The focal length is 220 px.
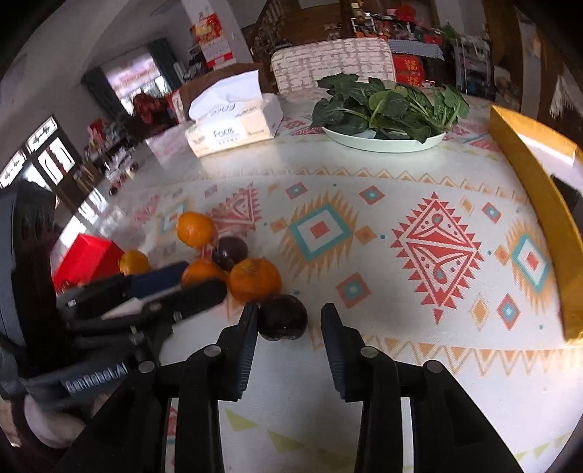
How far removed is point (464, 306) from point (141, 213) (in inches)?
15.59

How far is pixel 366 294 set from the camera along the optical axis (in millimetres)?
129

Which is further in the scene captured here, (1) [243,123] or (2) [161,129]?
(2) [161,129]

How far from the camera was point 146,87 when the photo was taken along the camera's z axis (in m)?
3.566

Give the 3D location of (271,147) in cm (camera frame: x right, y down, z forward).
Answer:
(-2.2, -14.0, 27.7)

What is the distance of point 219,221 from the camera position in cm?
21.2

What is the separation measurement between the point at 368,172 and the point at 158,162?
45.9cm

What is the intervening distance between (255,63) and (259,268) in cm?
83.0

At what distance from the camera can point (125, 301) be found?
0.139 metres

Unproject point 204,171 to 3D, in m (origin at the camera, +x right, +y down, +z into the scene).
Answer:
(-0.121, -0.118, 0.297)

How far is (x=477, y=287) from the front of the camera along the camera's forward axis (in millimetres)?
105

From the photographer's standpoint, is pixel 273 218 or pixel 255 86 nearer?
pixel 273 218

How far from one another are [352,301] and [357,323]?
1.5cm

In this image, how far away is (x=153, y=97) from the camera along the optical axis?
238.7 centimetres

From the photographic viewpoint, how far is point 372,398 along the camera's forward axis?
5.4 cm

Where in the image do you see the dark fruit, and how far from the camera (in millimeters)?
(282,317), 110 millimeters

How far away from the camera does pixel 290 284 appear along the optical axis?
14.9cm

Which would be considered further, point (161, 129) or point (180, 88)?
point (161, 129)
